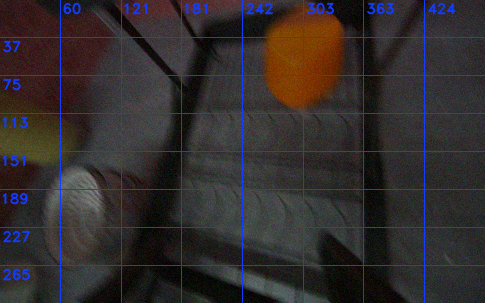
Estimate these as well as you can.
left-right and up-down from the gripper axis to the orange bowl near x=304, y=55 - right: 8.3 centimetres, up: 8.8 centimetres
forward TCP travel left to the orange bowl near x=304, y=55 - 17.4 centimetres
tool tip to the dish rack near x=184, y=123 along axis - 22.6 centimetres
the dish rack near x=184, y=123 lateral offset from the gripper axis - left: 9.5 centimetres
